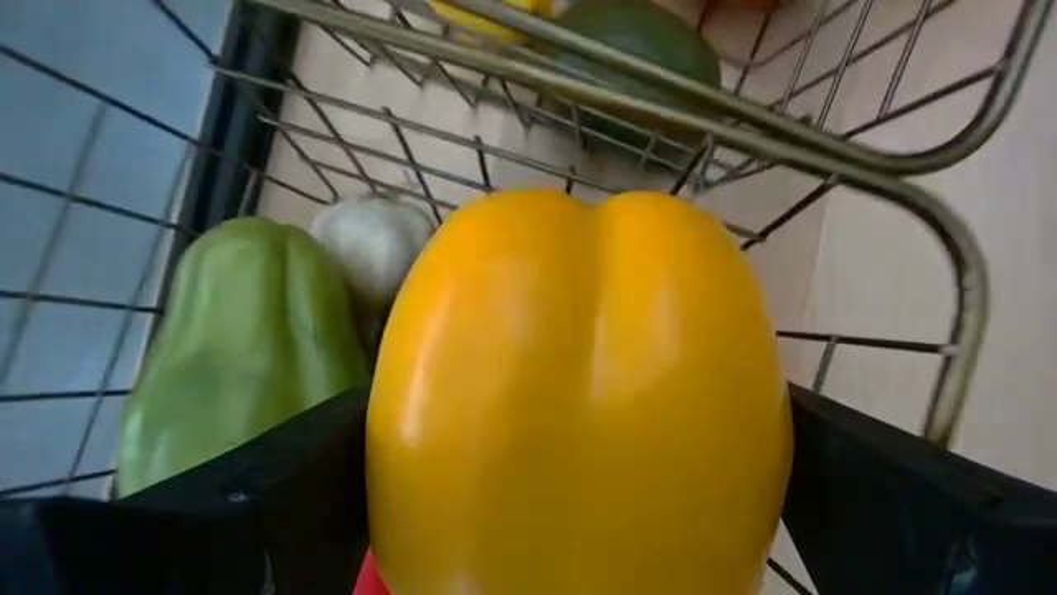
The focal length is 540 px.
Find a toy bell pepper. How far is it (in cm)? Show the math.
Location: (582, 422)
Opposite edges: (372, 392), (785, 392)
Apparent size = 785 - 372 = 413 px
Actual size: about 6.5 cm
Distance from the camera = focal length * actual size / apparent size = 540 * 6.5 / 413 = 8.5 cm
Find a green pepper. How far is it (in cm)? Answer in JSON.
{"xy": [255, 356], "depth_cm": 14.8}
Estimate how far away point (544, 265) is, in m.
0.081
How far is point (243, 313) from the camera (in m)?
0.152
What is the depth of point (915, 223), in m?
0.224
